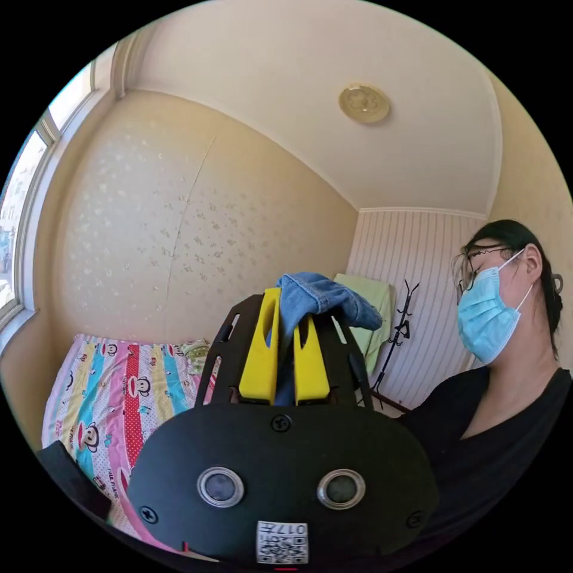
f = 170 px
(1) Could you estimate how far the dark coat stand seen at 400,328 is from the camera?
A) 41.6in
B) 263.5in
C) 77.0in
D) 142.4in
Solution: C)
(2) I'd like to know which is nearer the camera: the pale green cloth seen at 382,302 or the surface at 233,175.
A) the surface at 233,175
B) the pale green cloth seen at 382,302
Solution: A)
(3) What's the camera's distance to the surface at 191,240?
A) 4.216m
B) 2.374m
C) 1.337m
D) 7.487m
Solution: C)
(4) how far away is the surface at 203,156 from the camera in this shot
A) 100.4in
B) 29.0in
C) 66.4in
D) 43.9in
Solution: D)
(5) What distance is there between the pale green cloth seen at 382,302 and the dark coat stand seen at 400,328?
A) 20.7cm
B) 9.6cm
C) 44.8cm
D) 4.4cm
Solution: C)
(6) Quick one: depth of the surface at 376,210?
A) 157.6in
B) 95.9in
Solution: B)
